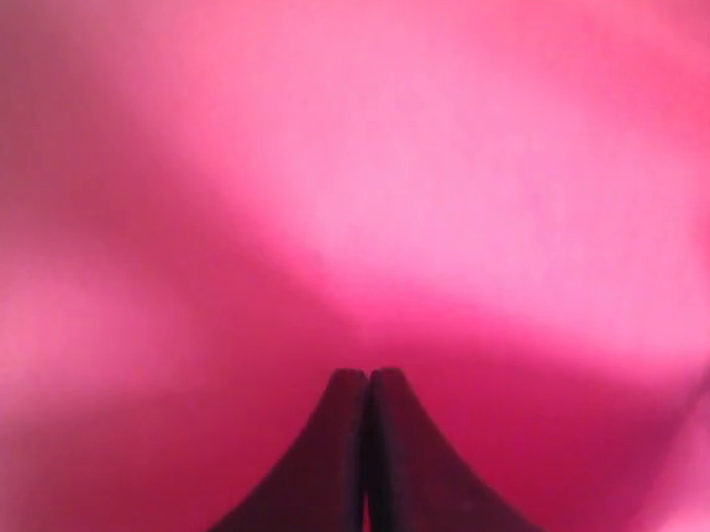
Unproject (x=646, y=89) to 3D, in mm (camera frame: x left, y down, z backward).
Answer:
(-55, -33, -114)

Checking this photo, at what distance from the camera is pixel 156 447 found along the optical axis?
13.8 cm

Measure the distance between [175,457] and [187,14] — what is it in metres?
0.093

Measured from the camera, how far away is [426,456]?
8.5 cm

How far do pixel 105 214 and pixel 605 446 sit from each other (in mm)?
116

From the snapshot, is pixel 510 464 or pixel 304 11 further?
pixel 510 464

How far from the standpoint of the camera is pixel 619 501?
0.459ft

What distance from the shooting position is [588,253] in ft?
0.405

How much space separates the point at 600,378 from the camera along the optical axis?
5.12 inches

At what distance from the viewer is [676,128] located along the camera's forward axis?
11.5 centimetres

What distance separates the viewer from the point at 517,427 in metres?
0.134

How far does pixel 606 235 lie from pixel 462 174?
0.104 ft

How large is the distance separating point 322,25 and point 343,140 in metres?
0.021

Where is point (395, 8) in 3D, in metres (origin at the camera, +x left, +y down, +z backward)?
(-0.007, -0.047, -0.111)

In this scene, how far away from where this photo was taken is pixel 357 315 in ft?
0.415

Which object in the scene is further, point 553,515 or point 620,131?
point 553,515

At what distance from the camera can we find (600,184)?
12.0 cm

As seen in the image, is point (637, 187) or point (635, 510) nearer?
point (637, 187)

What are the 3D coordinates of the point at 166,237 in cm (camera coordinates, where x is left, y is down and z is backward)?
(3.8, -0.6, -12.2)

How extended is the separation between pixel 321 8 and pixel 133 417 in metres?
0.094

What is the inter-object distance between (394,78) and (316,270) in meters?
0.041
